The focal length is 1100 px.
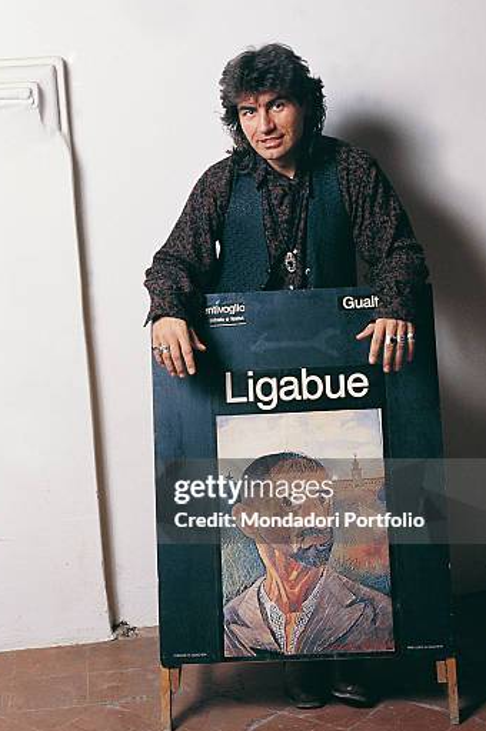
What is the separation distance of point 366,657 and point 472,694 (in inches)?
14.8

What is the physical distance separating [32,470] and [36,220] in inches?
29.0

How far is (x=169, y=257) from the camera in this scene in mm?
2806

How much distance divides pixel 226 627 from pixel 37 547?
87cm

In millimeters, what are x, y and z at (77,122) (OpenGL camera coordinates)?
(-480, 708, -3186)

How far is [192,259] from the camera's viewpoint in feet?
9.23

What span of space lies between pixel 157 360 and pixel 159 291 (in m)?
0.17

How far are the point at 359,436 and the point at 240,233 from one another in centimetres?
62

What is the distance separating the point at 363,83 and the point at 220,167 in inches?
25.8

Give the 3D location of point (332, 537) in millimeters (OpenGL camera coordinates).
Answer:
(213, -411, -2636)

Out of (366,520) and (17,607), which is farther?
(17,607)

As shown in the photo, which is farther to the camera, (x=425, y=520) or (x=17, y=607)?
(x=17, y=607)

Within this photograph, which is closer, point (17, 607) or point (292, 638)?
point (292, 638)

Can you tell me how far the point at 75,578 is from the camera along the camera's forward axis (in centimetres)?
331

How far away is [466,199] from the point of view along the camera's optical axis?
3.35 metres

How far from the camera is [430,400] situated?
264 cm

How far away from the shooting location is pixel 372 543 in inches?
104

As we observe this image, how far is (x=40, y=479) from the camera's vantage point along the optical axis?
10.7 feet

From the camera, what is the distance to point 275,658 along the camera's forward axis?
2637 millimetres

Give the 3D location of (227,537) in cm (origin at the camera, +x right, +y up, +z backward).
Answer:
(-4, -42, -266)

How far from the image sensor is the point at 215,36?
319cm
